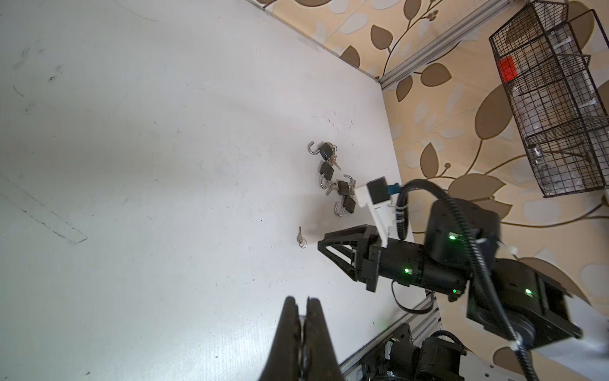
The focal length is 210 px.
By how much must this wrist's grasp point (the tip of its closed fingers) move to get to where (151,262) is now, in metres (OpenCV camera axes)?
(-0.184, 0.031, 0.163)

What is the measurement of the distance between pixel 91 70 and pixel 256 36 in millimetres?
299

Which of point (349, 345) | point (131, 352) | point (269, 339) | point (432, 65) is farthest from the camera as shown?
point (432, 65)

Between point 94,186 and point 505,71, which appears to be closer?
point 94,186

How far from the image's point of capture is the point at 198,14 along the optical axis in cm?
37.4

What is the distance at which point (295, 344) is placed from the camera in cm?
6.8

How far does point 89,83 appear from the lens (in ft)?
0.846

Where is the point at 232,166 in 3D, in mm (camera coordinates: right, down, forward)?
(-118, -36, 350)

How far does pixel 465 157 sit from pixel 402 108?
27.6 cm

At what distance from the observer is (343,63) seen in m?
0.651

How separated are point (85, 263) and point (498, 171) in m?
0.861

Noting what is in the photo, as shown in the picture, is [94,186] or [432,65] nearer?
[94,186]

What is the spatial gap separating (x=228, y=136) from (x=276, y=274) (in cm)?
23.1

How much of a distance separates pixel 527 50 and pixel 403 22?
1.004 ft

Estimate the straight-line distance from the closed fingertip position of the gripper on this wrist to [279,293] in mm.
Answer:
283

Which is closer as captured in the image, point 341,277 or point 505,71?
point 341,277

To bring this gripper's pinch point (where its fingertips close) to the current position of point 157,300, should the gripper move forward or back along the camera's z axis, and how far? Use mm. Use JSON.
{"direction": "forward", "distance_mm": 159}

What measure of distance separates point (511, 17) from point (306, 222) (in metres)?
0.740

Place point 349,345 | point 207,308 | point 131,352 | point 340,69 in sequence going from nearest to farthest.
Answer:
1. point 131,352
2. point 207,308
3. point 349,345
4. point 340,69

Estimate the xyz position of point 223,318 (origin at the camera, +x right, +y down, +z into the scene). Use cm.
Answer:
(-11.2, 16.6, 29.2)

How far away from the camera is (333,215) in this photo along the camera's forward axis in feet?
1.556

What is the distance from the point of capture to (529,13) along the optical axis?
0.522 m

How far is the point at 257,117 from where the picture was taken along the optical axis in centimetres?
40.3

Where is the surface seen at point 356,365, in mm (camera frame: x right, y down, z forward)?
(103, 323, 417)

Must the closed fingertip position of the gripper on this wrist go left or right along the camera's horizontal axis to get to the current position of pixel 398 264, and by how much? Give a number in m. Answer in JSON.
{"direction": "right", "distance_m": 0.134}

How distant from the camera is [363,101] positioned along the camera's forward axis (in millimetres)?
682

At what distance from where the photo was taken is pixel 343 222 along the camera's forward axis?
19.37 inches
